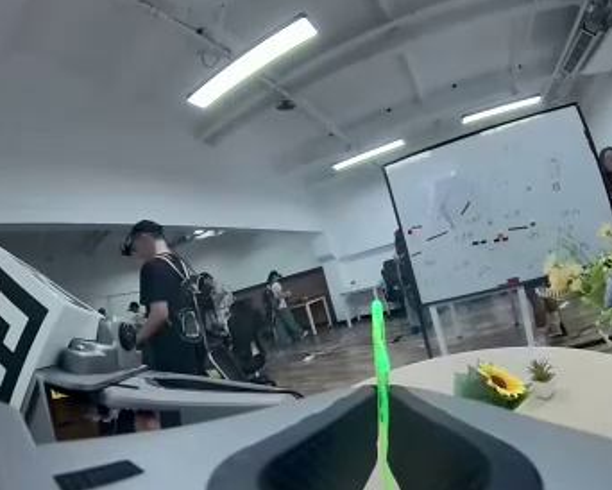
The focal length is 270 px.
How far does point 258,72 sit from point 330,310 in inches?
159.11

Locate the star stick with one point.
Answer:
(383, 401)

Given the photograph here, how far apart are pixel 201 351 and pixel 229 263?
12.443 feet

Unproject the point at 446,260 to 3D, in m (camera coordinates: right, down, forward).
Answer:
(0.760, 0.083, 1.338)

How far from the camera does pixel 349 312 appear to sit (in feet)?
16.574

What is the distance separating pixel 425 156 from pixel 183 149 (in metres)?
3.118

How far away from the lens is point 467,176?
4.102ft

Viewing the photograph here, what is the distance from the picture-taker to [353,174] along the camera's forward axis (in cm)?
491.5

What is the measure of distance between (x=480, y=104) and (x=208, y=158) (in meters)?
4.025

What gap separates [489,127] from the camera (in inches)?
45.82

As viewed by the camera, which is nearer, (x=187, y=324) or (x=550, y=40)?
(x=187, y=324)

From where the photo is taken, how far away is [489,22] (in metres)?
2.051

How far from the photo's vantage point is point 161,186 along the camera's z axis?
10.371 feet

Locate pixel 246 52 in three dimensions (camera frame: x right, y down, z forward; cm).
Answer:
(-49.9, -136.3, 178.7)

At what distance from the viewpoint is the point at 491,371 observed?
35.4cm

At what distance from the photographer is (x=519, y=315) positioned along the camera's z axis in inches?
92.78

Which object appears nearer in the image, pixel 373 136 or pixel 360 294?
pixel 373 136

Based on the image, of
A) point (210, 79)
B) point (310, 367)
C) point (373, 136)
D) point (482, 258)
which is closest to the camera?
point (482, 258)
